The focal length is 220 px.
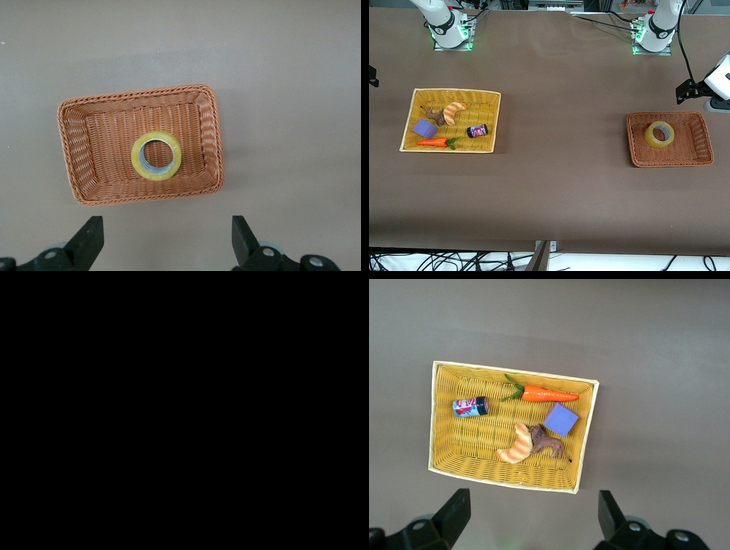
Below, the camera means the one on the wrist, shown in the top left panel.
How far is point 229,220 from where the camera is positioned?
56.3cm

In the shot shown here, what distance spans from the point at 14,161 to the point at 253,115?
0.60 metres

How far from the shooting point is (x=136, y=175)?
1.783ft

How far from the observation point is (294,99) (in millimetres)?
521

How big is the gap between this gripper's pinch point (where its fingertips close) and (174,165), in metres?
0.32

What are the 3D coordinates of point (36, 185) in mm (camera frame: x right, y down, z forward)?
(-367, 120, 545)

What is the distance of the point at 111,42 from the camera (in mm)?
499

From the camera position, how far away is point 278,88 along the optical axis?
517 millimetres

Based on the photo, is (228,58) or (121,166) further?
(121,166)

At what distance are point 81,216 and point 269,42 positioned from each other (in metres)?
0.63

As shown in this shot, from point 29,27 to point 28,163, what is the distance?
31.8 centimetres

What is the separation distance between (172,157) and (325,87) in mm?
403

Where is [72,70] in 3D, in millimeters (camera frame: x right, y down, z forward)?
(-257, -158, 507)

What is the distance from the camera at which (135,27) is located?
1.624 feet

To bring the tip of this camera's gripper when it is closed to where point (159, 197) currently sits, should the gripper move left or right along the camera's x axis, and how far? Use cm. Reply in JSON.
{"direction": "left", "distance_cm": 4.1}

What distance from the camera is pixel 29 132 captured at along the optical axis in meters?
0.53

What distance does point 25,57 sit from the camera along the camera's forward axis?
0.50 meters

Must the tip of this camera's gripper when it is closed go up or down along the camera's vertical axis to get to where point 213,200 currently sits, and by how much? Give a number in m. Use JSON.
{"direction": "down", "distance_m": 0.096}

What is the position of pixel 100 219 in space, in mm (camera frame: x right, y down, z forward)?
(-56, 56, 150)

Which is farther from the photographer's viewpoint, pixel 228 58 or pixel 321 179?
pixel 321 179

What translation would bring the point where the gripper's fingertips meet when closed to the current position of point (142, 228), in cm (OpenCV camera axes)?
(-9.1, 17.3, 40.0)

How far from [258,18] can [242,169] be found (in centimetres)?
35.6

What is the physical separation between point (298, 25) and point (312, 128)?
244 mm

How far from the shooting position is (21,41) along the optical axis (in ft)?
1.63

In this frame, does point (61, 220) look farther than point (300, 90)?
Yes
